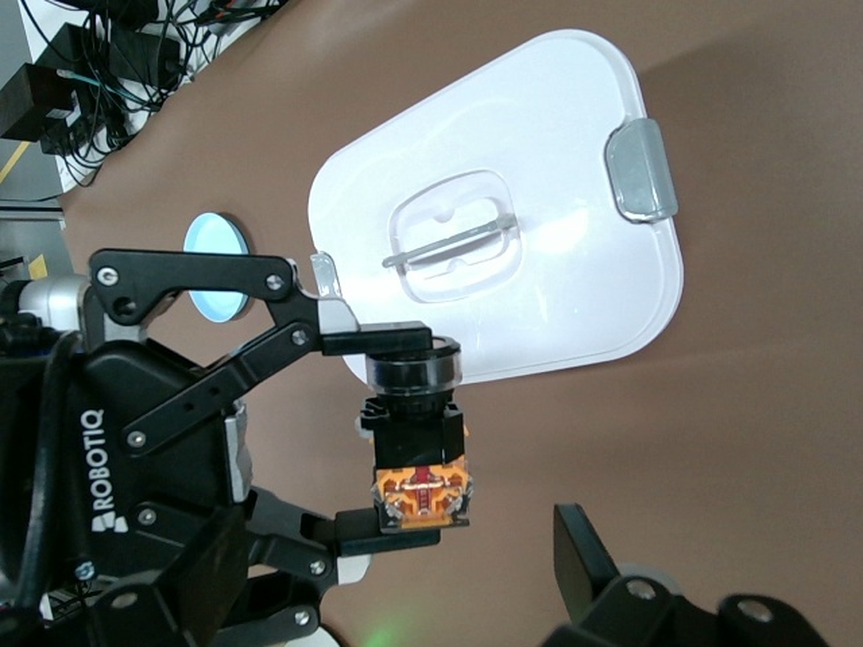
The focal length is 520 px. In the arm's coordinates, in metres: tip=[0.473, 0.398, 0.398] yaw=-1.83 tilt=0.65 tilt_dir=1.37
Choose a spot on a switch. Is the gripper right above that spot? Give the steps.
Switch: at (420, 452)
Where the gripper would land: (681, 334)
Error right in the picture ≈ -0.020 m
Error up in the picture ≈ 0.004 m
Picture right, in the arm's axes = (cos(yaw), sin(yaw)) = (cos(-1.83), sin(-1.83)) = (-0.256, -0.967)
Picture up, in the arm's axes = (-sin(yaw), cos(yaw)) = (0.967, -0.256)
Move = error right * picture right + error up * picture up = -0.020 * (-0.256, -0.967) + 0.004 * (0.967, -0.256) = (0.009, 0.018) m
Goal = tip + move = (0.473, 0.398) + (0.009, 0.018) = (0.482, 0.416) m
Distance to move = sqrt(0.009^2 + 0.018^2) = 0.02012 m
Lined up (within 0.02 m)? 0.02012 >= 0.02, so no
